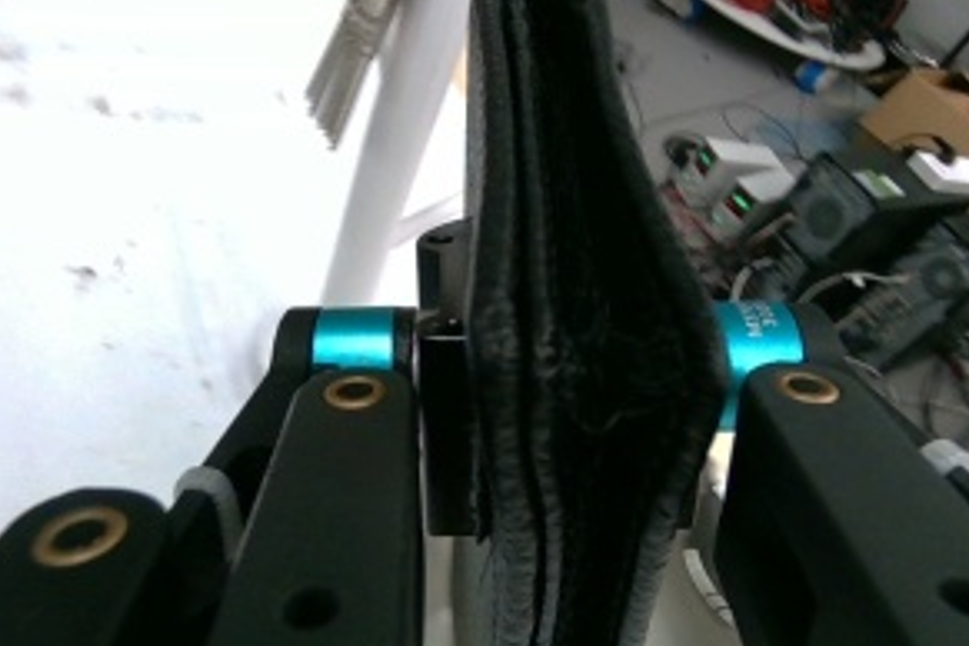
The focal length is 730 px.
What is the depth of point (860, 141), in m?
2.489
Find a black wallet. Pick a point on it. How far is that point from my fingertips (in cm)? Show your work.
Where the fingertips would meet: at (539, 364), depth ≈ 11.2 cm
Black wallet: at (594, 341), depth ≈ 7.6 cm
Ahead = object depth - fingertip depth = 7.6 - 11.2 = -3.6 cm
Right of the fingertips ≈ 0.3 cm
Down from the fingertips ≈ -0.5 cm
Straight-line distance = √(ahead² + right² + down²) = √((-3.6)² + 0.3² + (-0.5)²) = 3.6 cm
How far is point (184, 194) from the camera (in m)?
0.355
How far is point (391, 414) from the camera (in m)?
0.074
